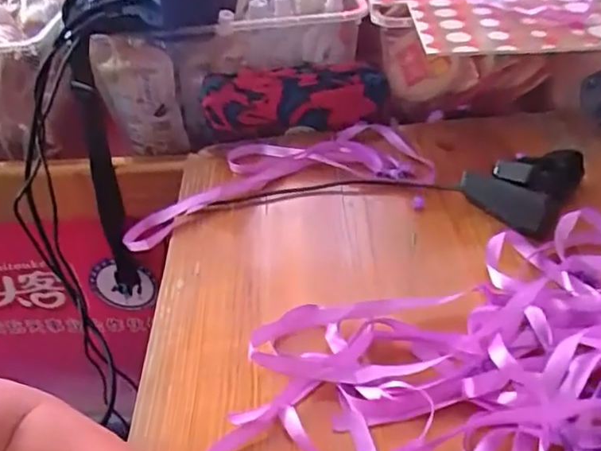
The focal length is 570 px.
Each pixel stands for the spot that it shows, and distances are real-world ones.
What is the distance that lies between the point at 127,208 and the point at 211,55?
0.194 meters

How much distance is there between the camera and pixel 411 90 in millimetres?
610

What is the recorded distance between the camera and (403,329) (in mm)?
338

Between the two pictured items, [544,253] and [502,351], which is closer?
[502,351]

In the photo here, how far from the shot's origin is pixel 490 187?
43.0 cm

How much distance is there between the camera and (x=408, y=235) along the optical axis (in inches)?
17.71

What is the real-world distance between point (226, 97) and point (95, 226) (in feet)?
0.802

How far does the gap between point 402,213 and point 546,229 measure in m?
0.110

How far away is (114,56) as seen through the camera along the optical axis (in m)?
0.592

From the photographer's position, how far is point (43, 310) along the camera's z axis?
76.1cm

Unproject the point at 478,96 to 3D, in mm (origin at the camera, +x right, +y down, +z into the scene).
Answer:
(188, -134, 607)

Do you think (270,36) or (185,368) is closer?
(185,368)

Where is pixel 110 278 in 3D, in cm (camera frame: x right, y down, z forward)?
(-24.1, 6.9, 71.8)

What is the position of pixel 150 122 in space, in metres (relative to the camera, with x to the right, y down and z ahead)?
(-0.161, -0.109, 0.624)

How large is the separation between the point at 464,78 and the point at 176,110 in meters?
0.303

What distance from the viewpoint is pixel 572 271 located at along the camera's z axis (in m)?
0.374

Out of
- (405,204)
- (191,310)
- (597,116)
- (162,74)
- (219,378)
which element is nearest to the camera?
(219,378)

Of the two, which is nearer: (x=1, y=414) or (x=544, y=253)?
(x=1, y=414)

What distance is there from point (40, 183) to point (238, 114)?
0.752 feet

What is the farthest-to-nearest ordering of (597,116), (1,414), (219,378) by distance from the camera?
(597,116)
(219,378)
(1,414)

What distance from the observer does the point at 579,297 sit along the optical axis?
34.3 centimetres

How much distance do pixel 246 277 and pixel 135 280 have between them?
31.1 centimetres

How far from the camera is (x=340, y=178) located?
1.648 feet
